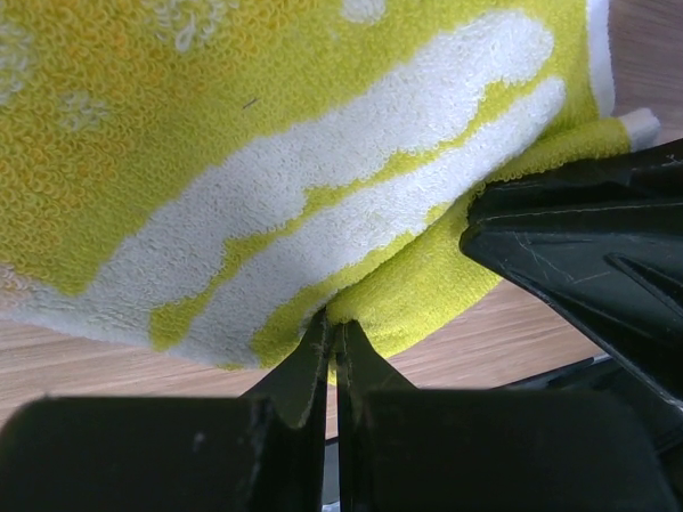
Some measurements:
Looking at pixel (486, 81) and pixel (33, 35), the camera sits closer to pixel (33, 35).
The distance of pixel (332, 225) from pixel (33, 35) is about 7cm.
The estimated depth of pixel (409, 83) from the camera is 9cm.
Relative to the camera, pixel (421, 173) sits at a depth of 11cm.
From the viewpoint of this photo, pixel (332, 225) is 11cm away.
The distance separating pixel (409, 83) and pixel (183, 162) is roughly 5cm.
